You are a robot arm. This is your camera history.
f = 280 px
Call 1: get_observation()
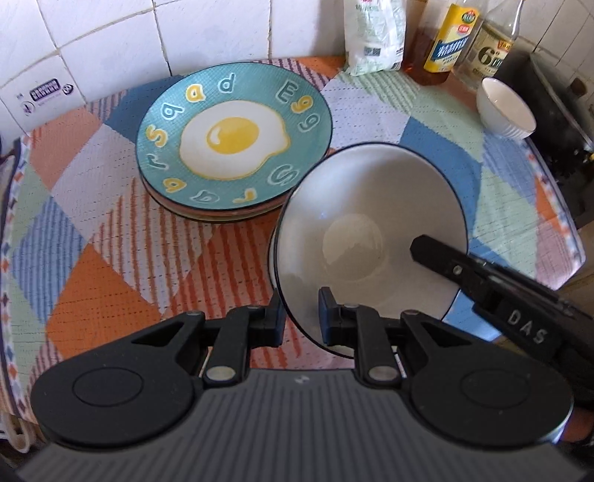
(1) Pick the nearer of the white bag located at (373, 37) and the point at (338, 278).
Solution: the point at (338, 278)
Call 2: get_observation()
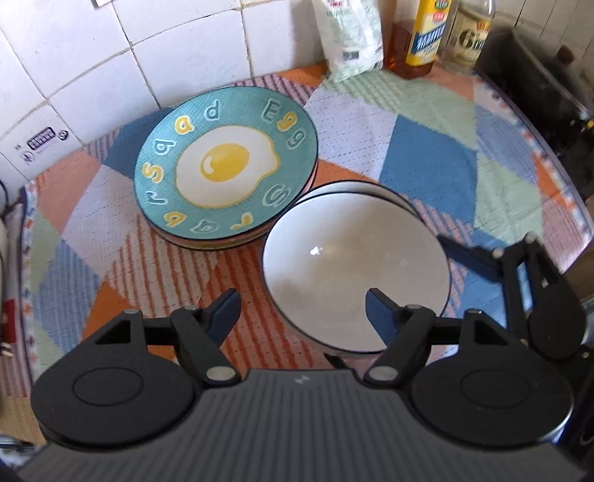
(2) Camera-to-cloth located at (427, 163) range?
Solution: 31.1 cm
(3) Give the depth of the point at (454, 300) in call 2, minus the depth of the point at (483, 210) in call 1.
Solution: -5.0 cm
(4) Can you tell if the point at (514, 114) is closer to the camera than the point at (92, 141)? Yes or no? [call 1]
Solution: no
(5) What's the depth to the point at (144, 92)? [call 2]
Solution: 32.2 cm
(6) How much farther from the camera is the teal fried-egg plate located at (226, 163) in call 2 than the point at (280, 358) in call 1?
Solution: 6.8 cm
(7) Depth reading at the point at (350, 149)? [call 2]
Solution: 31.9 cm
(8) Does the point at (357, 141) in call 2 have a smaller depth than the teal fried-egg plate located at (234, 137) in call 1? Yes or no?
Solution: no
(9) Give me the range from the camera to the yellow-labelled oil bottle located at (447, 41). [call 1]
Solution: 29.1 cm
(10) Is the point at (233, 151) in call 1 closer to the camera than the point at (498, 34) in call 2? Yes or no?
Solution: yes
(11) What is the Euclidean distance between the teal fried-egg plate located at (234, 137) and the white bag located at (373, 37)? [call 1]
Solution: 23.4 cm
